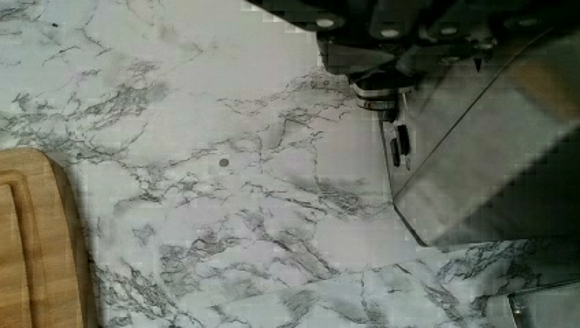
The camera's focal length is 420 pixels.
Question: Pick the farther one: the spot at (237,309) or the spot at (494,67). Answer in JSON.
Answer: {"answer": "spot at (237,309)"}

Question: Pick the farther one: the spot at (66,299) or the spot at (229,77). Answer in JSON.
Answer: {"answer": "spot at (229,77)"}

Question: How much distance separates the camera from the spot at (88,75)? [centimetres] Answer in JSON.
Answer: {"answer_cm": 30.2}

